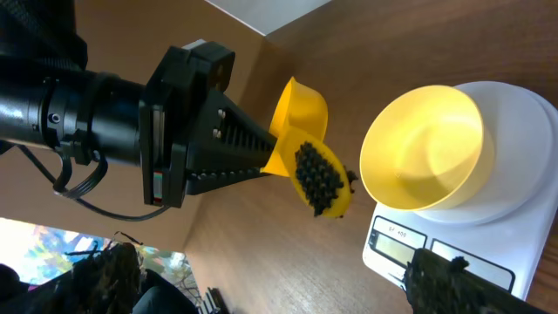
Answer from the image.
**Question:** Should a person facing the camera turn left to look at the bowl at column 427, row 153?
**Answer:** yes

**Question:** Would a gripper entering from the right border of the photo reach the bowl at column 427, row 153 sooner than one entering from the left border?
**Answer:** yes

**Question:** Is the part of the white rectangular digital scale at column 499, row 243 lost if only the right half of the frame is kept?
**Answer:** no

